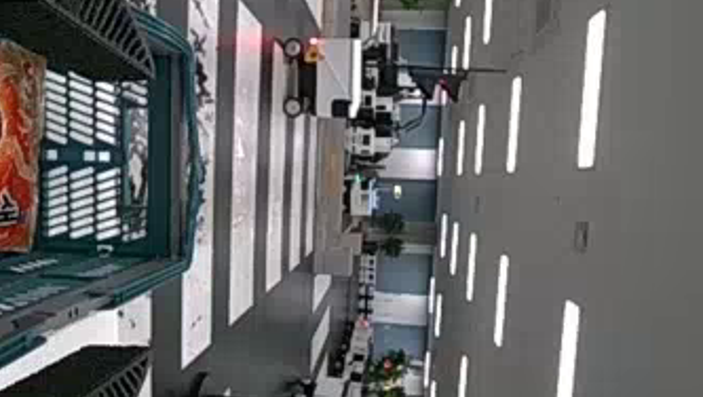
the depth at the spot at x=340, y=83?
Answer: 14.2 feet.
how far the spot at x=340, y=83 from the spot at x=400, y=273
Answer: 35.7 feet.
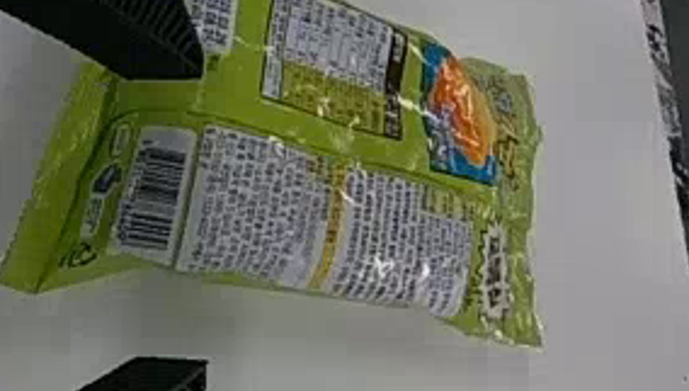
the depth at the spot at x=488, y=348?
Answer: 0.9 feet.
how far the spot at x=340, y=129 from the spot at x=253, y=316
Answer: 0.3 feet.
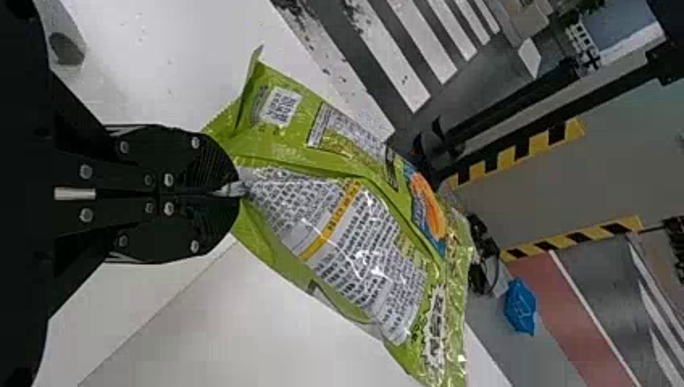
the depth at the spot at x=642, y=303?
Answer: 16.3 feet.
how far the spot at x=589, y=23 from the spot at x=650, y=336
Answer: 34.6 feet.
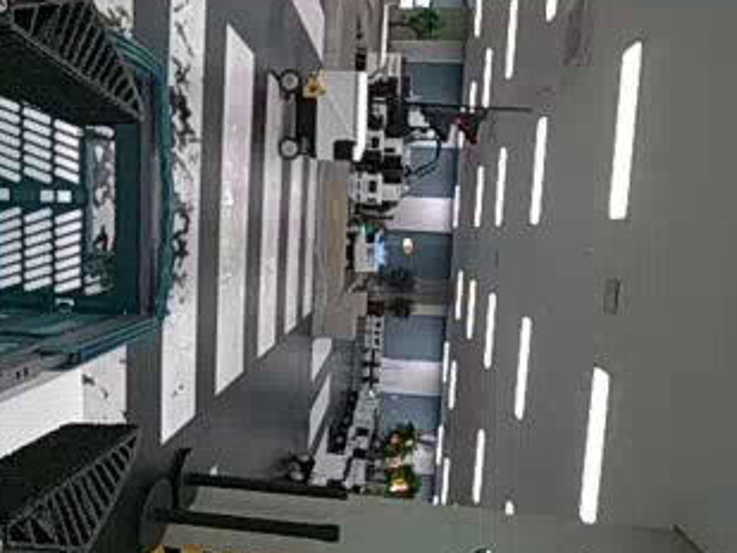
the depth at the spot at x=649, y=175?
Answer: 11.6 feet.
how far the spot at x=461, y=210 from the spot at x=313, y=423
Answer: 25.6 feet.
